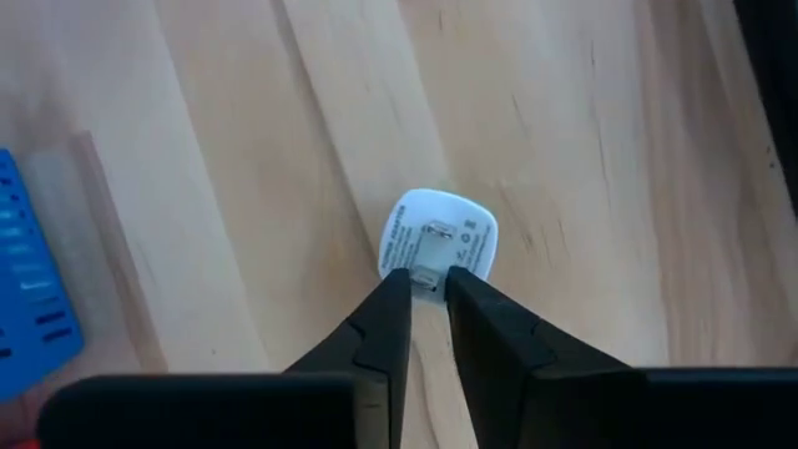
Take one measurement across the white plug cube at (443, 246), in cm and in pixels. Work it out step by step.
Actual size ~ 3.1 cm
Edges: (383, 228), (492, 262)
Size in pixels = sqrt((492 - 383)**2 + (262 - 228)**2) = 114 px
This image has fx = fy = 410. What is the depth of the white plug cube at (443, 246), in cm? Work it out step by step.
Depth = focal length * actual size / size in pixels = 410 * 3.1 / 114 = 11.1 cm
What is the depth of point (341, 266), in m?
0.151
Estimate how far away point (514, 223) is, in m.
0.139
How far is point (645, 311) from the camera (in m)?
0.135
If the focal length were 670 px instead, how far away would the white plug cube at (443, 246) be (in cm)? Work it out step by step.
Depth = focal length * actual size / size in pixels = 670 * 3.1 / 114 = 18.2 cm
